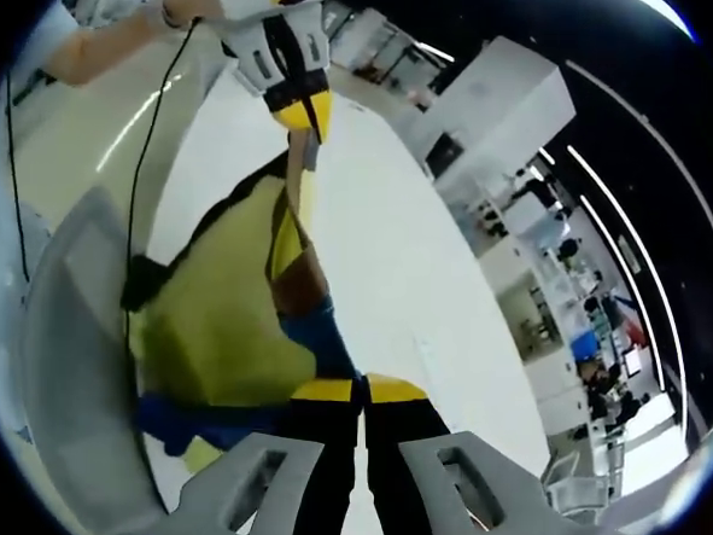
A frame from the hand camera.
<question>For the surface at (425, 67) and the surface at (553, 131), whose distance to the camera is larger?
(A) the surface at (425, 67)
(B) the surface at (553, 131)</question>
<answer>A</answer>
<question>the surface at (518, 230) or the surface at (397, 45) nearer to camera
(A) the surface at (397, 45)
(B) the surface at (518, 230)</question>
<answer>B</answer>
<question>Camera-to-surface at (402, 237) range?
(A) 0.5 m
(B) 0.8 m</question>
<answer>B</answer>
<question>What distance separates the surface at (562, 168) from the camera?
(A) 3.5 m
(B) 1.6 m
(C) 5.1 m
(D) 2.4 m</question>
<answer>C</answer>
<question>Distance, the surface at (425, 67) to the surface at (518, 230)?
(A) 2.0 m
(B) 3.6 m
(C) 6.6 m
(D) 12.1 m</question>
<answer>C</answer>
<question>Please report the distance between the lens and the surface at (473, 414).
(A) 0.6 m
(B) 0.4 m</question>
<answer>A</answer>
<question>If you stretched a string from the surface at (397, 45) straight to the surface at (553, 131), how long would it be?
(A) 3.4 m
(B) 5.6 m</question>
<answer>B</answer>
